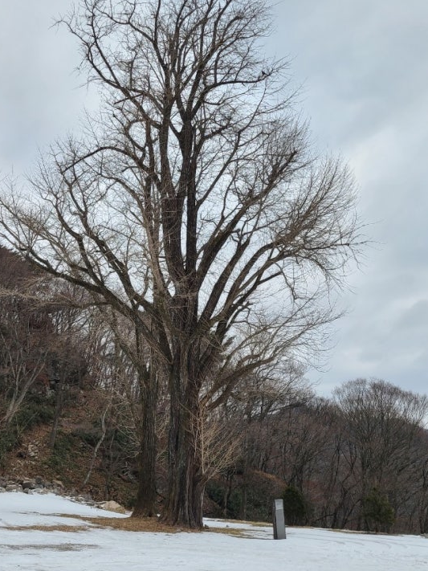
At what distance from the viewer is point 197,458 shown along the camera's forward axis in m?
12.9

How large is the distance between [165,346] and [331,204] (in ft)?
14.9

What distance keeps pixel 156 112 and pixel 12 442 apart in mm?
19480

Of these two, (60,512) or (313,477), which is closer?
(60,512)

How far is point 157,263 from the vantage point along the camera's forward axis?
1181 cm

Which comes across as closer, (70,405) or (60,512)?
(60,512)

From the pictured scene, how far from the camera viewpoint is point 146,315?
44.1ft

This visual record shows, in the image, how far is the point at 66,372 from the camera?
105 feet

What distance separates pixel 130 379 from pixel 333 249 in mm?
7257

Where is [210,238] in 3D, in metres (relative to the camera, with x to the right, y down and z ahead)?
(-0.07, -1.01, 13.45)

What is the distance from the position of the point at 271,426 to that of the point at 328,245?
90.3ft

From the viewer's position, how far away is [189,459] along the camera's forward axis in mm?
12803

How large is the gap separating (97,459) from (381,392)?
21351mm

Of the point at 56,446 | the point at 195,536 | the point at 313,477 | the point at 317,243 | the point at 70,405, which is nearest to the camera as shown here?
the point at 195,536

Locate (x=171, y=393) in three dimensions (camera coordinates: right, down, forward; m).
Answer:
(-0.88, 2.24, 12.94)

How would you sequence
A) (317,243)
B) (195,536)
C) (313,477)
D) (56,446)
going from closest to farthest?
(195,536) → (317,243) → (56,446) → (313,477)

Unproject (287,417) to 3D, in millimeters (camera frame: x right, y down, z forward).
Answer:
(4833, 8621, 41134)

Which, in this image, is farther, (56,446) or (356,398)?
(356,398)

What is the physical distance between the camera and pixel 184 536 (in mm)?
10893

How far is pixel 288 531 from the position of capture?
16242 mm

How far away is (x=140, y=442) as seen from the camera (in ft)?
46.8

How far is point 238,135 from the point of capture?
44.8 feet

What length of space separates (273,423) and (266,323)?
2699 cm
